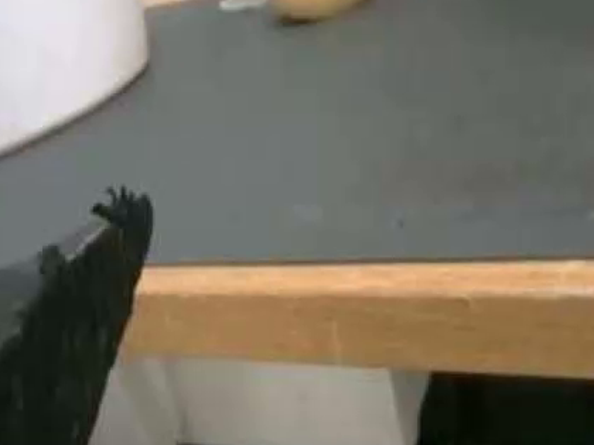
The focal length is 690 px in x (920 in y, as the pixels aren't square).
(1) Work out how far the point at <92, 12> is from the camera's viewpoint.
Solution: 44.4 cm
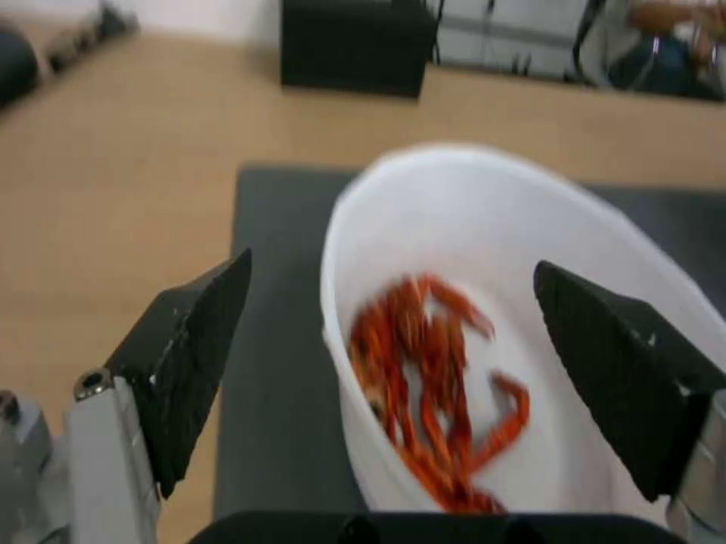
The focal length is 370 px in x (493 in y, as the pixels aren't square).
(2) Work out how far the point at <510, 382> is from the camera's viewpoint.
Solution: 25.5 cm
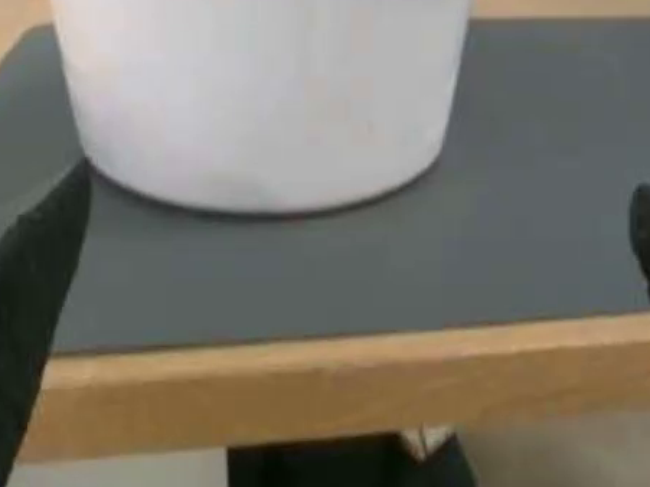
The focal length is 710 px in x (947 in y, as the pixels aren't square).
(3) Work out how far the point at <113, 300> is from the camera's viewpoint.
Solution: 25.8 cm
